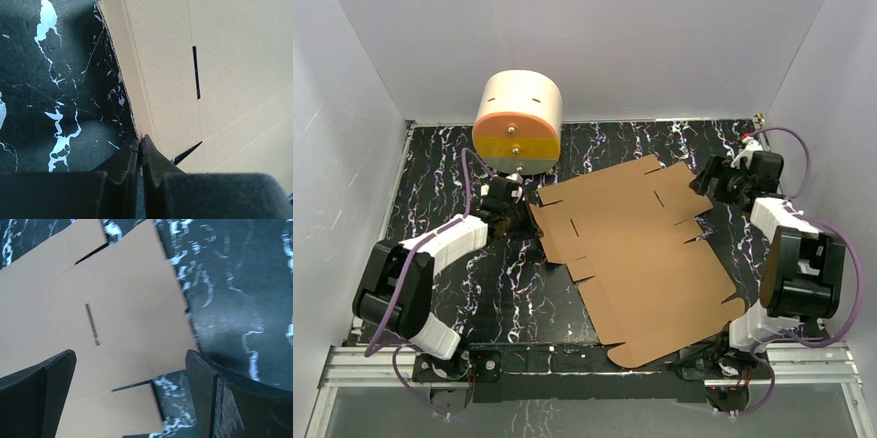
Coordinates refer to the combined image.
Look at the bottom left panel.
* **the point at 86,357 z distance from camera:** 26.9 centimeters
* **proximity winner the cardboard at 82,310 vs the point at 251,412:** the point at 251,412
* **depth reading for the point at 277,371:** 19.0 centimeters
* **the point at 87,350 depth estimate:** 26.9 centimeters
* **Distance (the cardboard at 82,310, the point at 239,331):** 20.0 centimeters
